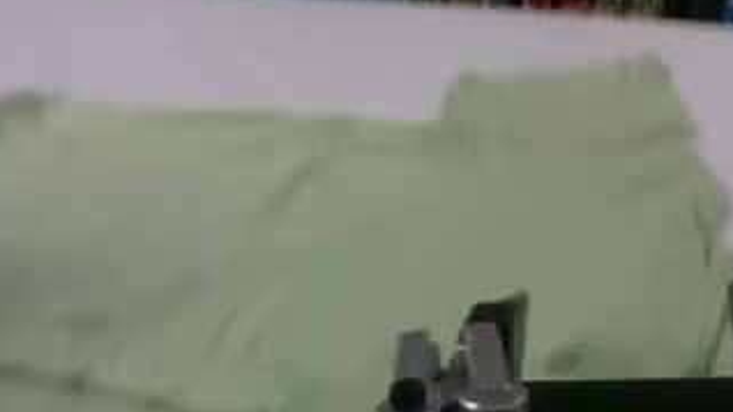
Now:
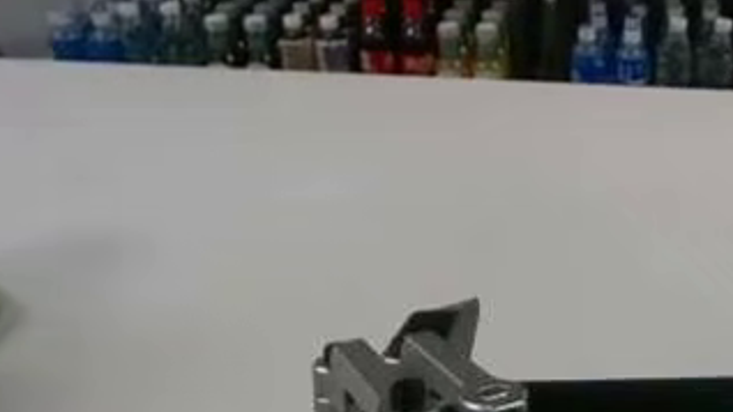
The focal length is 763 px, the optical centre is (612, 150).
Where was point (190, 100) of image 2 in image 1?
[386, 31]
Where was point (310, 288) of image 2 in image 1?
[492, 197]
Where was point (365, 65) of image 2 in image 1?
[525, 5]
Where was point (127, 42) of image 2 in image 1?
out of view
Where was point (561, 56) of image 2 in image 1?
[714, 7]
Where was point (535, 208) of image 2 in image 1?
[692, 141]
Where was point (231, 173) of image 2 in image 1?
[423, 96]
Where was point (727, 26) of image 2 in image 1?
out of view
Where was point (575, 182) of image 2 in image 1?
[730, 121]
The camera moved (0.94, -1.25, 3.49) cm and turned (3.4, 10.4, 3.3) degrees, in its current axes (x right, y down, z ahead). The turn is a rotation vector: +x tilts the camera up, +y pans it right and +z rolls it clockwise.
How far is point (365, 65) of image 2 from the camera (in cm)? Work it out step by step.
Match in image 1: (525, 5)
Lens distortion: small
Corrected for the turn = (525, 5) rotated by (-3.4, -10.4, -3.3) degrees = (374, 56)
Shift in x = 374 - 365 = 9 px, too small to triangulate
Depth by eye: about 140.2 cm
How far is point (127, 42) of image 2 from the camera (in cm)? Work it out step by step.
Match in image 1: out of view, so can't triangulate
Depth by eye: about 139.1 cm
